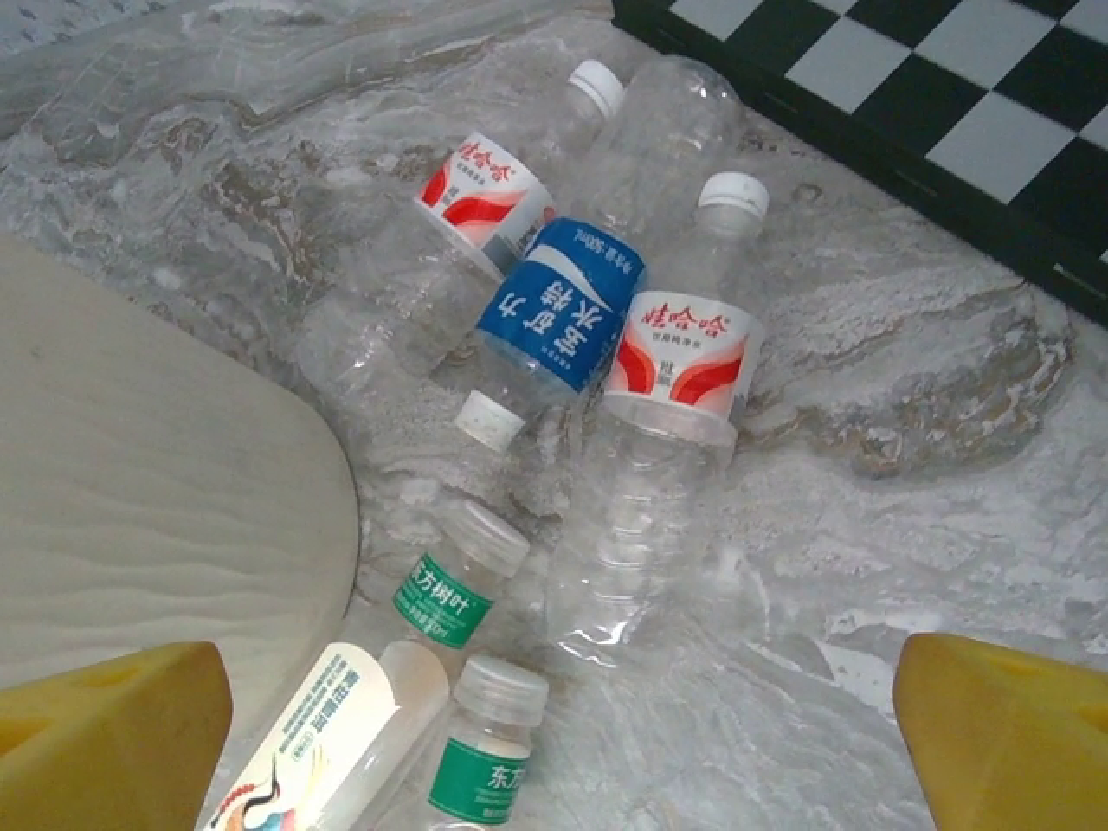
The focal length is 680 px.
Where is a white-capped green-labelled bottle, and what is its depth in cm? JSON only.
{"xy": [456, 580], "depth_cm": 30.3}
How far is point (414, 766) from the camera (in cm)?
33.1
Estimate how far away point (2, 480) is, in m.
0.187
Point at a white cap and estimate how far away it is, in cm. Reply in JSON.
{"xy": [497, 691], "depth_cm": 28.9}
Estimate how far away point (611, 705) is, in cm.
31.3
